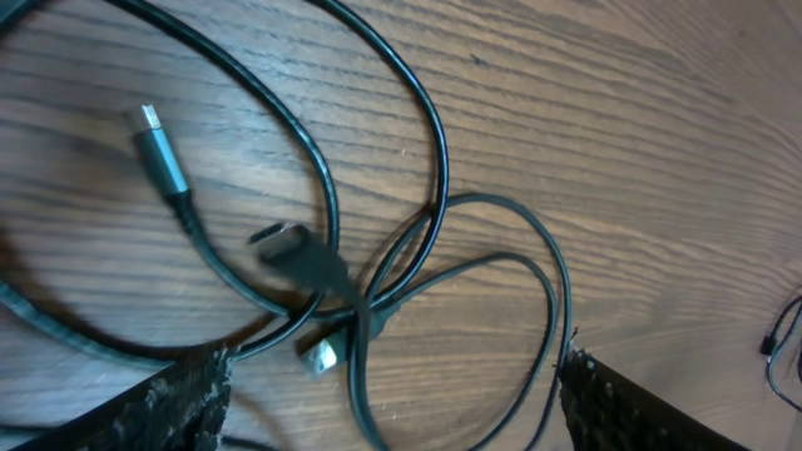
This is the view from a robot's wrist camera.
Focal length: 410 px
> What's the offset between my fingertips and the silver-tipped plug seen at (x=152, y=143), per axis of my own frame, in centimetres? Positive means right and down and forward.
[-7.8, -3.9, 5.5]
